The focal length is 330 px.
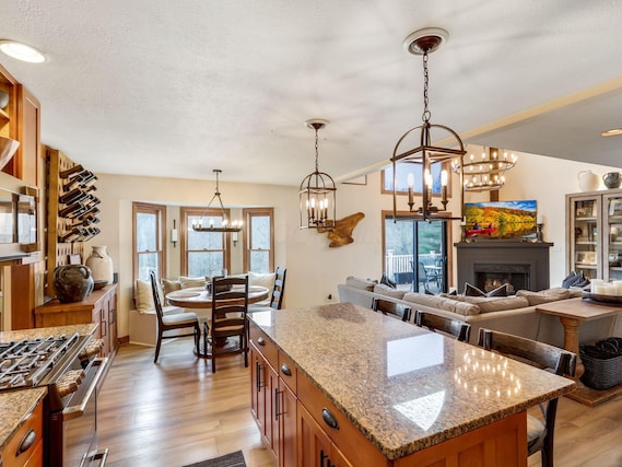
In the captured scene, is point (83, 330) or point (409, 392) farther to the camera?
point (83, 330)

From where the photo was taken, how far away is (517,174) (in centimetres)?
709

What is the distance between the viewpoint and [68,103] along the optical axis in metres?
2.36

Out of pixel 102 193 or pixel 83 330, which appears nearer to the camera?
pixel 83 330

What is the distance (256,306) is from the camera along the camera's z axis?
4978mm

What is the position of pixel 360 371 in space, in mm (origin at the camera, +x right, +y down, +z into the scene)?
(219, 607, 1448)

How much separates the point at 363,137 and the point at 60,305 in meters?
3.17

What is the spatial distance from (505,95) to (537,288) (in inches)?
220

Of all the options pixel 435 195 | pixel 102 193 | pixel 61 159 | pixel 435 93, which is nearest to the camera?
pixel 435 93

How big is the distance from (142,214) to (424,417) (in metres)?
5.36

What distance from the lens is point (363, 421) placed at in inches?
41.5

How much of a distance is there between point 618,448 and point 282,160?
387 centimetres

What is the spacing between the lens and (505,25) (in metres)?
1.42

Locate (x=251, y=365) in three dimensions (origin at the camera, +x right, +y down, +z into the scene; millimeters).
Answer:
(-458, 1037, 2608)

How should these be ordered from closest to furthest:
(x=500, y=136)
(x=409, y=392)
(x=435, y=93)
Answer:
(x=409, y=392) → (x=435, y=93) → (x=500, y=136)

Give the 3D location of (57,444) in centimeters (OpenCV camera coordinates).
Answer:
(-106, 89, 143)

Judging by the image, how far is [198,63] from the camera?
5.85 ft

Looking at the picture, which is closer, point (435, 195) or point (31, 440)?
point (31, 440)

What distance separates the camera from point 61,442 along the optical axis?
4.71 ft

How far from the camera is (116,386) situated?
3467mm

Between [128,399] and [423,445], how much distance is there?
317cm

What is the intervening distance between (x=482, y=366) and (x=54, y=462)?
6.21ft

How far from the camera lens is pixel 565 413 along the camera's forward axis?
2.70 metres
